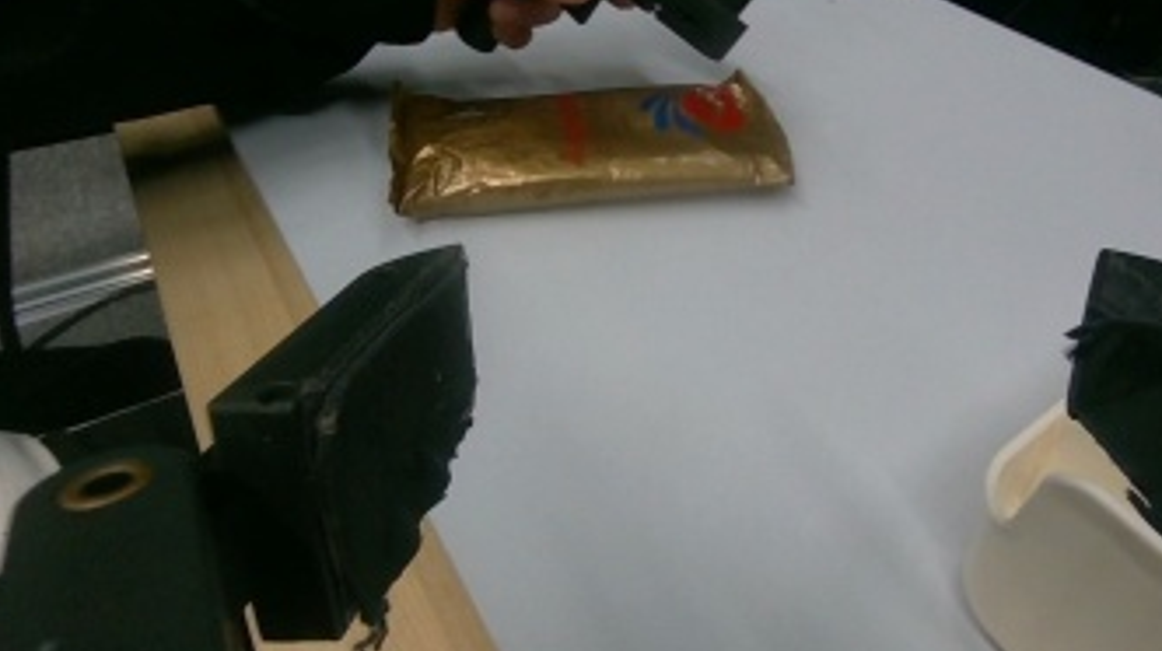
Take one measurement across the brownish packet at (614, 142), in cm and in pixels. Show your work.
Physical span ≈ 19.1 cm
Opposite edges: (391, 155), (782, 134)
Span in pixels = √((782 - 391)² + (155 - 134)²) = 392 px
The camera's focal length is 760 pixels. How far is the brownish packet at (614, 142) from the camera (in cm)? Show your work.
Depth = focal length · physical span / span in pixels = 760 · 19.1 / 392 = 37.0 cm
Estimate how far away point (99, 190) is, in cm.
138.4
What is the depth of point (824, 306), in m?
0.33
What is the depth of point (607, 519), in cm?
24.5
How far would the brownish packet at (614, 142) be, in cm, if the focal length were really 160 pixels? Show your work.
Depth = focal length · physical span / span in pixels = 160 · 19.1 / 392 = 7.8 cm
